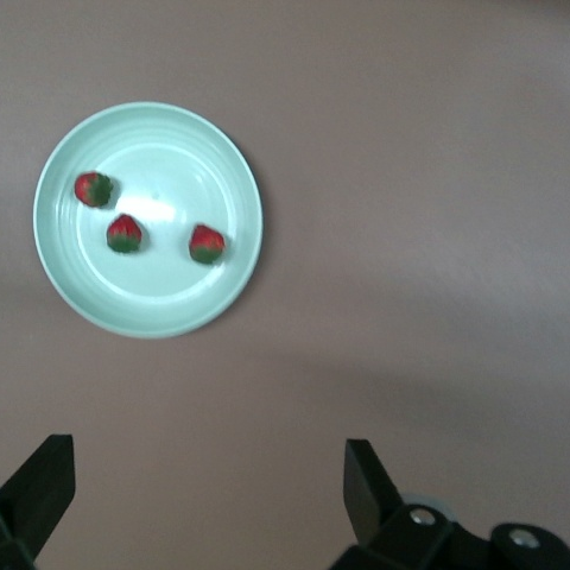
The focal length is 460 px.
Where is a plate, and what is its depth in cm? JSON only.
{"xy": [181, 175], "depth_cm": 40.8}
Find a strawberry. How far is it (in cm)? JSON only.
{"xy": [94, 187], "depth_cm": 38.8}
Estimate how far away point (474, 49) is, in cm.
38.9
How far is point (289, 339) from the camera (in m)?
0.423
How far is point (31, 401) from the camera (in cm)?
44.1
